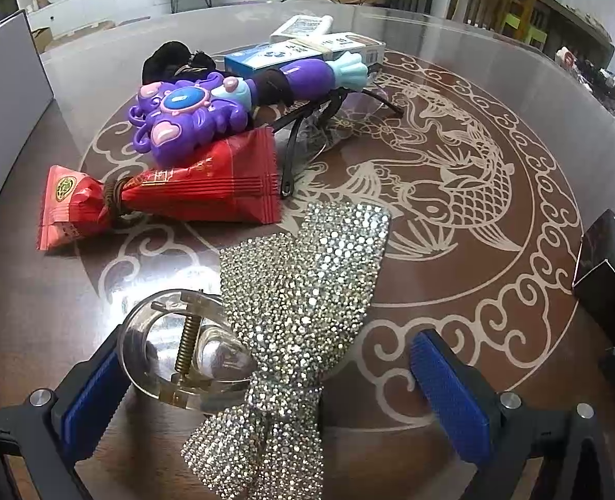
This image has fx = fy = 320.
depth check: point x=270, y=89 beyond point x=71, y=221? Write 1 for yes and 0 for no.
1
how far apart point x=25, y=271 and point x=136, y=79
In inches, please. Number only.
7.7
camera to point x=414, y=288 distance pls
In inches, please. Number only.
5.4
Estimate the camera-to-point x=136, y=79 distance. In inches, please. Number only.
8.8
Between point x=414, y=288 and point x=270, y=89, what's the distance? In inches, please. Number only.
4.5
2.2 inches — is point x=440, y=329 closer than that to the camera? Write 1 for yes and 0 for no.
0
